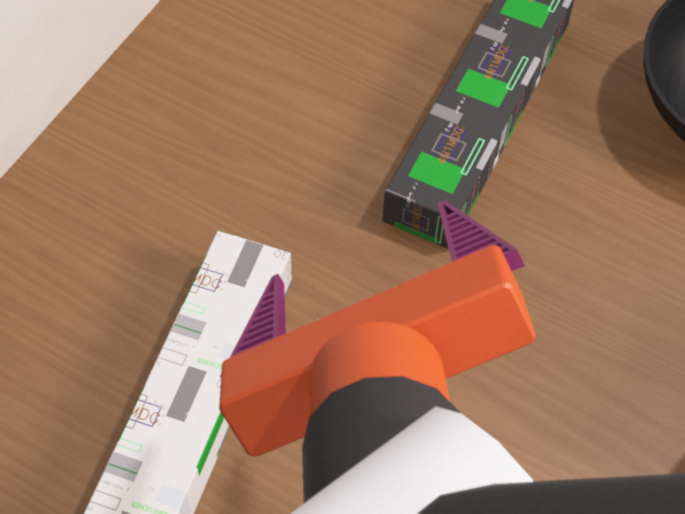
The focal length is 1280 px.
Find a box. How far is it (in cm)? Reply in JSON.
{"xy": [474, 115], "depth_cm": 80.2}
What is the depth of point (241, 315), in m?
0.724
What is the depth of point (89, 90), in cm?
85.2
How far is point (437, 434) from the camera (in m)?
0.380
